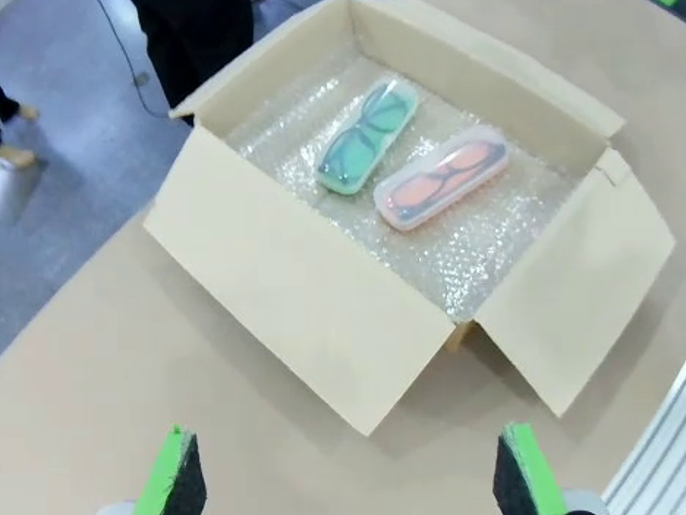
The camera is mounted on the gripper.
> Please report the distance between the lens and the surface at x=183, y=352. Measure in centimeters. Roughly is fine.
53 cm, roughly.
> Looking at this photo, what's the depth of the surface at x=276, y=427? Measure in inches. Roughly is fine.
The camera is 19 in from the surface at x=276, y=427.
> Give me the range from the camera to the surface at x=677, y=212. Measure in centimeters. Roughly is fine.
Around 56 cm.
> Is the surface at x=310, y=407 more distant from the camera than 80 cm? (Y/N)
N
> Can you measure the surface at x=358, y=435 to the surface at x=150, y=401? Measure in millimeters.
Just about 218 mm.
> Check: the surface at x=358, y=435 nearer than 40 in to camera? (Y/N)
Y
